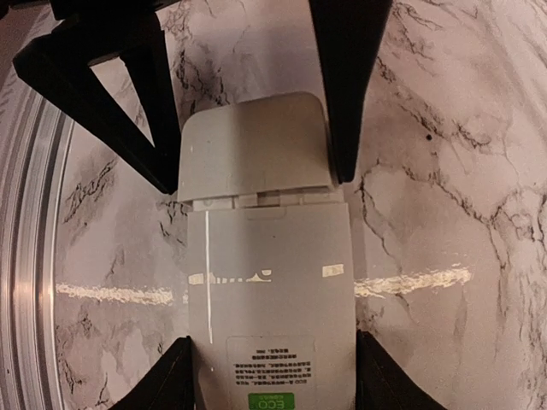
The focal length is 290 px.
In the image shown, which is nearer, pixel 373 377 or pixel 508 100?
pixel 373 377

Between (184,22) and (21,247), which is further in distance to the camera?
(184,22)

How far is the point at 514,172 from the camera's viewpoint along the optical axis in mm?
103

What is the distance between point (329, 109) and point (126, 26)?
83mm

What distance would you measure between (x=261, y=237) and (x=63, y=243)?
0.360ft

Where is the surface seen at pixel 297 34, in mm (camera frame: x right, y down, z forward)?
(17, -90, 139)

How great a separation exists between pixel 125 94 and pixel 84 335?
12.9 cm

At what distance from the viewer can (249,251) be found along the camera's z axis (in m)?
0.093

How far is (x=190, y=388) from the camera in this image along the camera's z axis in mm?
82

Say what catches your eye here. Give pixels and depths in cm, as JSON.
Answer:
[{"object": "battery cover", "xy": [252, 145], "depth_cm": 9.8}]

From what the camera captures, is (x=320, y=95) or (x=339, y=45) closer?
(x=339, y=45)

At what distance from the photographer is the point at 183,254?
0.381ft

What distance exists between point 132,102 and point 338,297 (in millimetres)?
139

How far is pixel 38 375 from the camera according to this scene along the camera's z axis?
0.360 feet

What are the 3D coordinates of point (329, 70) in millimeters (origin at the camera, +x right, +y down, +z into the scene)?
(14, -29, 59)

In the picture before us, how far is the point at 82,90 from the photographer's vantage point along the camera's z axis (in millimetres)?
73

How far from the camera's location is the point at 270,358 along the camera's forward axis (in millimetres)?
83

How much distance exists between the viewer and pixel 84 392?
105 millimetres
